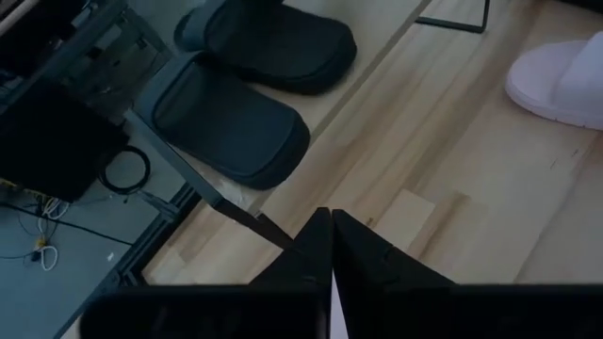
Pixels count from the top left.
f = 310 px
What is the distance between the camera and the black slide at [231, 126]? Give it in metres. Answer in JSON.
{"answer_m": 0.261}

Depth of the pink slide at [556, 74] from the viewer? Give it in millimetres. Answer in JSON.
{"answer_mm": 341}

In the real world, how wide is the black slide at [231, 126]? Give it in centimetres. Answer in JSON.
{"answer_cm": 7.8}

